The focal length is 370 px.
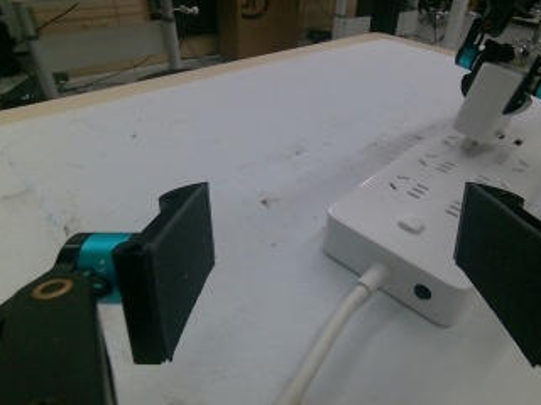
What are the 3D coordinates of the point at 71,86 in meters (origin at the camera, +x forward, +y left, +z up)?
(2.086, 1.073, 0.630)

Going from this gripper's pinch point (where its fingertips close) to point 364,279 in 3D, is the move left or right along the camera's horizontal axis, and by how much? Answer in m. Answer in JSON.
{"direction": "right", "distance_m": 0.029}

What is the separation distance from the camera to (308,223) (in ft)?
0.815

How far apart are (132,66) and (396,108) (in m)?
2.168

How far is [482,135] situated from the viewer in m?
0.248

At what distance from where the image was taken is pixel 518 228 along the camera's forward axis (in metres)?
0.077

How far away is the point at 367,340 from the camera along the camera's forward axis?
17.8cm

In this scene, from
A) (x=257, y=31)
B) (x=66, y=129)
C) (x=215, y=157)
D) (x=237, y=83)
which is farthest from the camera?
(x=257, y=31)

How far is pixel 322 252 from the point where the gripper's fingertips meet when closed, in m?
0.118

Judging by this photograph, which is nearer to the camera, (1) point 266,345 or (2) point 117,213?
(1) point 266,345

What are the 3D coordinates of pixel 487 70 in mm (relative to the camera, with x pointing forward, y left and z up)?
(232, -145, 89)

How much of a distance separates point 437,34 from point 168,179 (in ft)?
10.085

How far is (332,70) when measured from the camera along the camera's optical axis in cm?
50.8

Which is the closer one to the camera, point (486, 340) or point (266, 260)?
point (486, 340)

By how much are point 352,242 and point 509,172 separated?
0.454ft

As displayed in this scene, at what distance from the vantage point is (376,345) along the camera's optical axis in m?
0.176

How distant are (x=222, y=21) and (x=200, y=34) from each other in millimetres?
178

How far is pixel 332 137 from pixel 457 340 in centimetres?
21.8

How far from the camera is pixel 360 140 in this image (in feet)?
1.121

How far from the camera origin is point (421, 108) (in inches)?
16.03

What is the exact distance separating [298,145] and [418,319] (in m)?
0.192

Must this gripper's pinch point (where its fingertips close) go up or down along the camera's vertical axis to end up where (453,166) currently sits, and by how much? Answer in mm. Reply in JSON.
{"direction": "up", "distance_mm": 33}

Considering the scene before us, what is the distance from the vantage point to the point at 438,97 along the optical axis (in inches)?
17.19

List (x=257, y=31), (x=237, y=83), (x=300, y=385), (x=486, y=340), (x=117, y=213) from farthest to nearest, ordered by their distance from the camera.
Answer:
(x=257, y=31) > (x=237, y=83) > (x=117, y=213) > (x=486, y=340) > (x=300, y=385)

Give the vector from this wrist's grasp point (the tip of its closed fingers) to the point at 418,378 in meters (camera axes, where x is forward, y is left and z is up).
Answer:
(0.050, -0.048, -0.074)

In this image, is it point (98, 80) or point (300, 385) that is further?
point (98, 80)

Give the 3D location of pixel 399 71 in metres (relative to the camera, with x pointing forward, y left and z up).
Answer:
(0.512, -0.186, 0.189)
